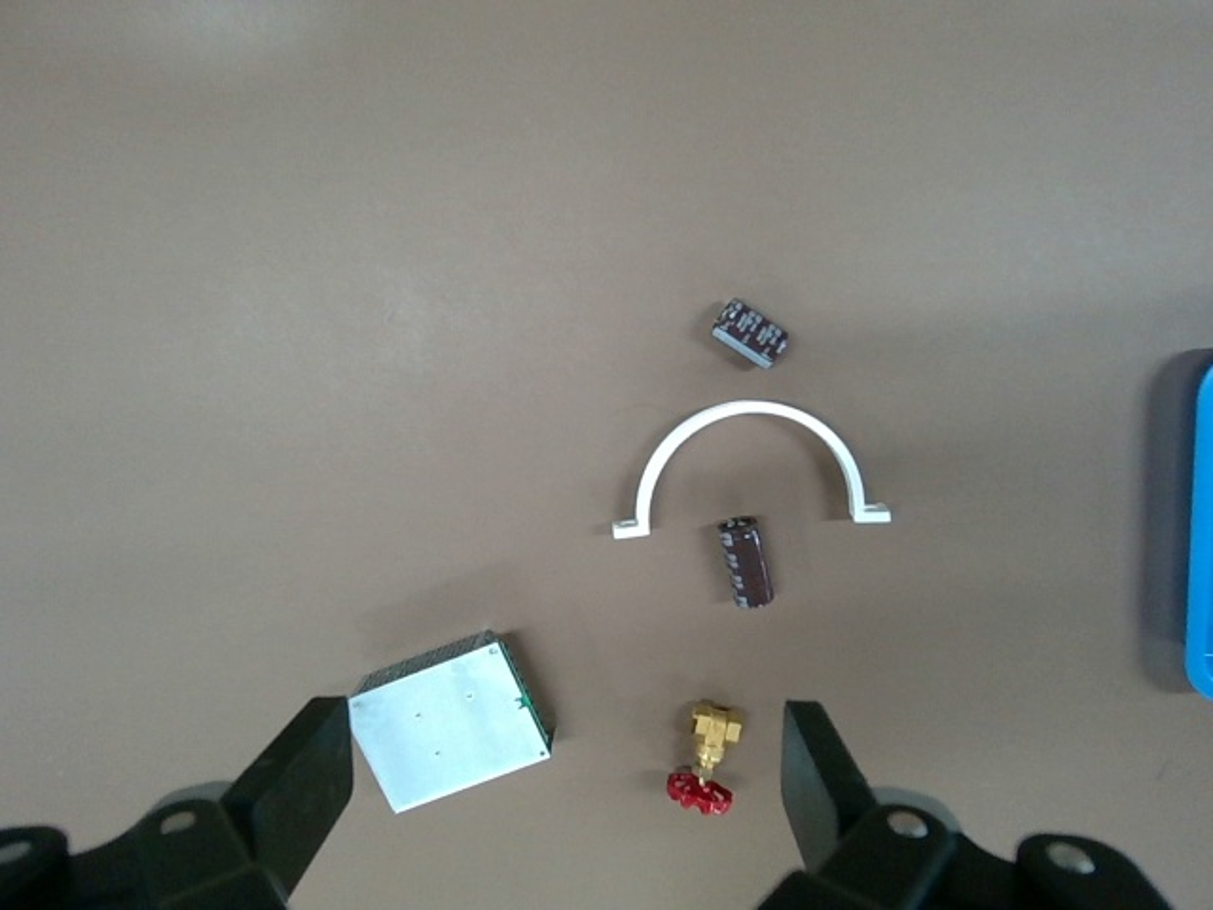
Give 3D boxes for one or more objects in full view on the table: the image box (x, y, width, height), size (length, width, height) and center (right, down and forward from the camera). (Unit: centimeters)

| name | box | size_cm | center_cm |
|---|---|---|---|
| black cylindrical capacitor | [718, 516, 55, 93] | [6.4, 2.7, 2.5] | [10.1, 7.7, 53.9] |
| brass valve | [692, 701, 51, 80] | [5.4, 3.6, 2.5] | [7.9, 21.9, 56.2] |

